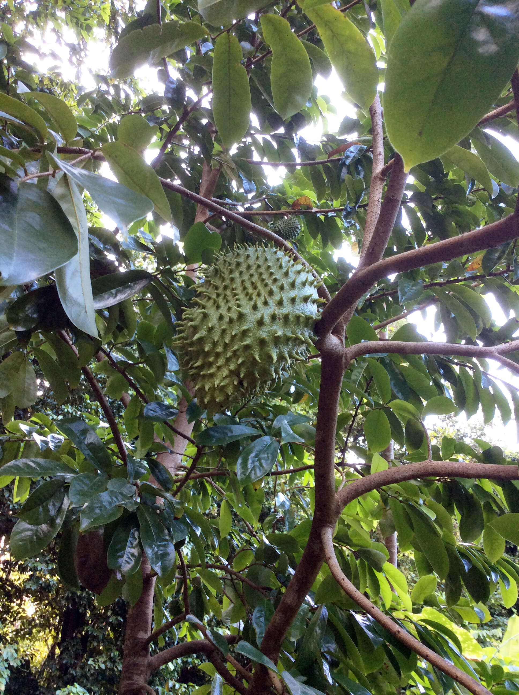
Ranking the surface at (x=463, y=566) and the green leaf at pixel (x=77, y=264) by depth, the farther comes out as the surface at (x=463, y=566).
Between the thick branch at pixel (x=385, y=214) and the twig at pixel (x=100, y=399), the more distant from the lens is the twig.
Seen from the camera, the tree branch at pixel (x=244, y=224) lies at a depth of 643 millimetres.
